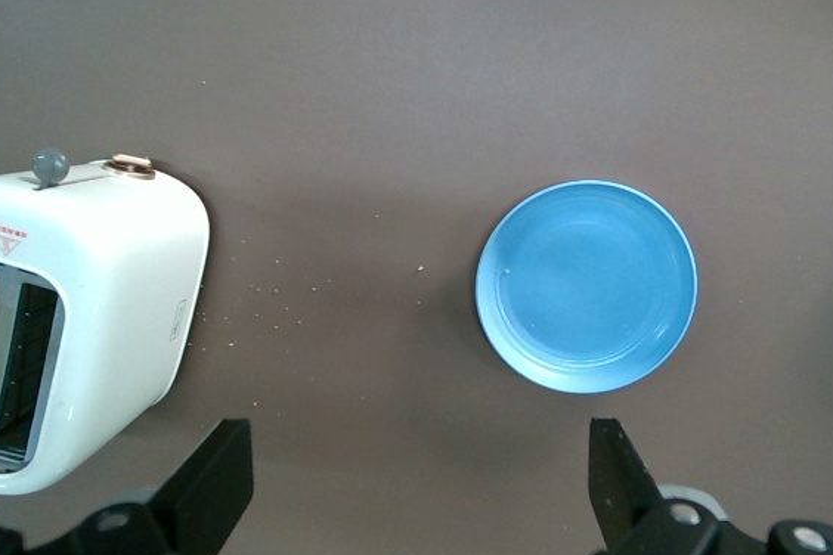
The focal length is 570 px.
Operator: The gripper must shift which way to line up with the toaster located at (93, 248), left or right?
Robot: Easy: left.
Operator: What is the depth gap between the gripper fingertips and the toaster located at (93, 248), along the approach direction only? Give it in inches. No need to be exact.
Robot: That'd be 8 inches.
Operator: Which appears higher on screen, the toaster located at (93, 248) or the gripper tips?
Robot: In the photo, the toaster located at (93, 248) appears higher than the gripper tips.
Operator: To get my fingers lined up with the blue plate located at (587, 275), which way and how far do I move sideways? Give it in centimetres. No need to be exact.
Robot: Estimate: 13 centimetres to the right.
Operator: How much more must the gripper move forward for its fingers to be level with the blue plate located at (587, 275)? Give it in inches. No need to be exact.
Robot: I'd say 15 inches.
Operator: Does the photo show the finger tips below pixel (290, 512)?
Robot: No.
